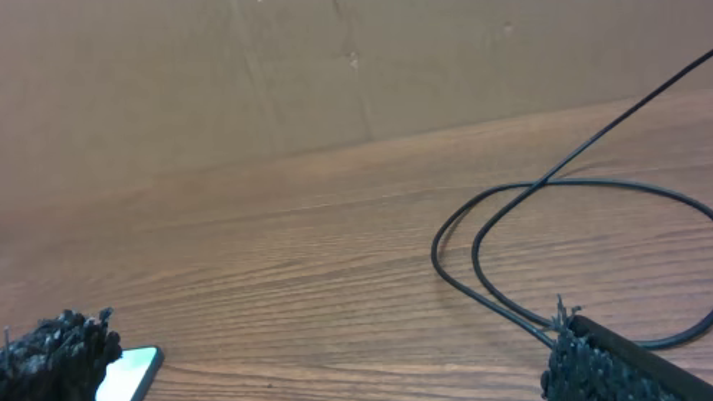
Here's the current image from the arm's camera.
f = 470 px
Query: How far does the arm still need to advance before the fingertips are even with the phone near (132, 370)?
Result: 19.3 cm
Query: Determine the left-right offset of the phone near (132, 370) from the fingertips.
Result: 15.9 cm to the left
